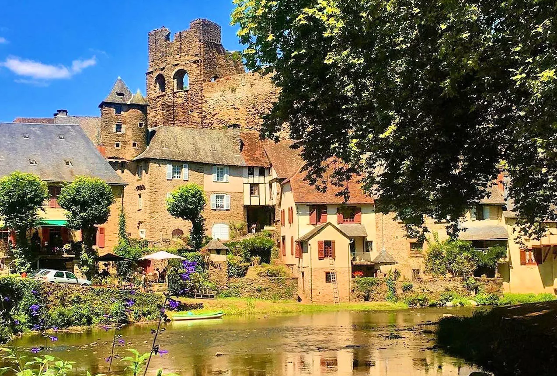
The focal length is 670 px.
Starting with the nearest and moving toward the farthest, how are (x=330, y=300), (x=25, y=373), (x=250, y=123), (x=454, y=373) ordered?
(x=25, y=373) < (x=454, y=373) < (x=330, y=300) < (x=250, y=123)

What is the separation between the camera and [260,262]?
1663 inches

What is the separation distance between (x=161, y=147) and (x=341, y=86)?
33980 mm

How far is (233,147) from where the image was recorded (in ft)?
164

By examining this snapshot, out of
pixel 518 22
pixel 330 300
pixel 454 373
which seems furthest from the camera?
pixel 330 300

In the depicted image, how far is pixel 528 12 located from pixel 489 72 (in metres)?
1.34

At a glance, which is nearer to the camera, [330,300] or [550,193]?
[550,193]

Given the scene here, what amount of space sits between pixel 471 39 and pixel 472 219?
3155 centimetres

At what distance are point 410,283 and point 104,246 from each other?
1886cm

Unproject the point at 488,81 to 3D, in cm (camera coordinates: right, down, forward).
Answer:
(384, -195, 1227)

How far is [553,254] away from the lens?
39366mm

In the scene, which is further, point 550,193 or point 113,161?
point 113,161

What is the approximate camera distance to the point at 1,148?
41426 mm

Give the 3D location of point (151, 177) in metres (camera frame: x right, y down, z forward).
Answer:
(-8.81, -0.74, 46.48)

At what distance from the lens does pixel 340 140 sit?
16.6 m

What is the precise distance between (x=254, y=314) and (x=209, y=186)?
53.6 ft

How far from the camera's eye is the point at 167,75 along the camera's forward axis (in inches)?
2484

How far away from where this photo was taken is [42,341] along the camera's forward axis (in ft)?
78.1

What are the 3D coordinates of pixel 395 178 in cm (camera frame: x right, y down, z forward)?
(271, -23, 1546)

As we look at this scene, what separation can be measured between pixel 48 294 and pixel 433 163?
1979 centimetres

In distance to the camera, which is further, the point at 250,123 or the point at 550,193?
the point at 250,123

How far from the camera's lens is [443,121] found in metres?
14.0

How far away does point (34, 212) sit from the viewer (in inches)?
1398
